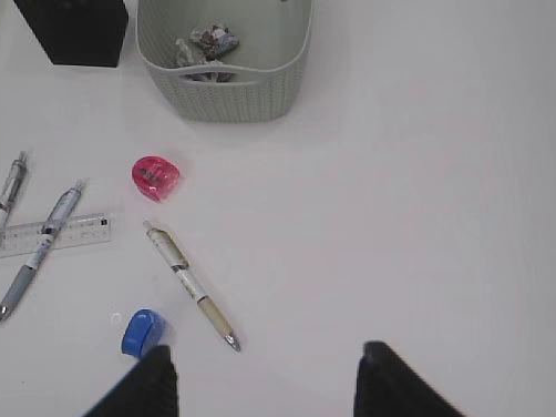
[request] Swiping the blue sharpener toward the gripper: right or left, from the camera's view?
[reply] right
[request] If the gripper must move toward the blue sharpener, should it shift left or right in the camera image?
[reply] left
